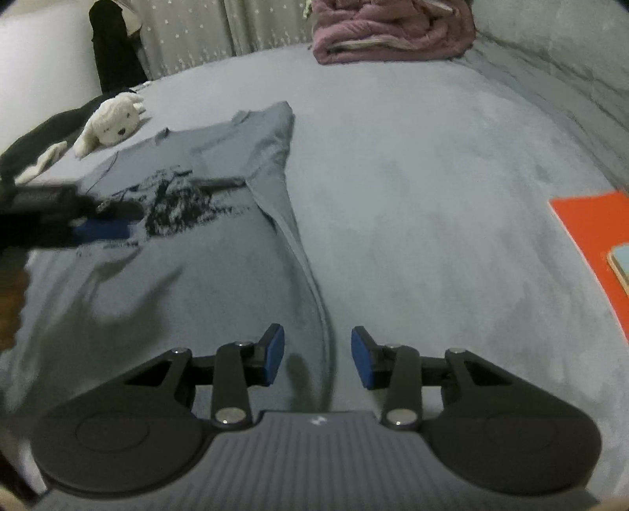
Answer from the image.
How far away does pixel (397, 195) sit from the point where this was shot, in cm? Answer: 26.1 cm
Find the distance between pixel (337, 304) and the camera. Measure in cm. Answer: 19.0 cm
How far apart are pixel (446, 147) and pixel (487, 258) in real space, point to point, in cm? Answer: 17.6 cm
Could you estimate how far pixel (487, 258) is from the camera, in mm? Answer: 197 mm
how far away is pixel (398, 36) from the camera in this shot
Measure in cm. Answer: 63.5 cm
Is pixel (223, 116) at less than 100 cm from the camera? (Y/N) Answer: Y
